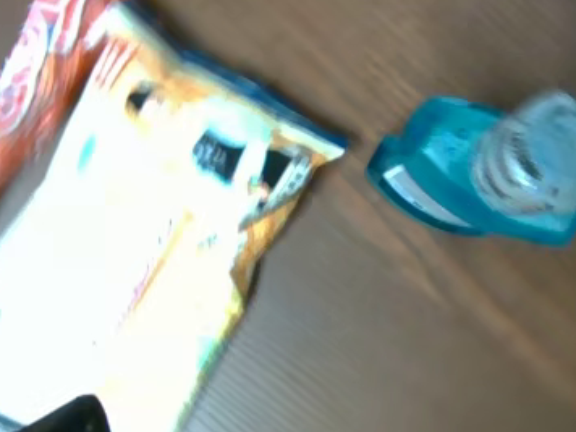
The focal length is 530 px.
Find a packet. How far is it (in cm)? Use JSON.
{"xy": [99, 303], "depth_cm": 26.0}
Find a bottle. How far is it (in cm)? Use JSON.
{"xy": [484, 172], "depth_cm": 16.1}
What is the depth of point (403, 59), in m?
0.314
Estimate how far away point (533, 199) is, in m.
0.150
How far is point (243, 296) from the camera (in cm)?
28.3
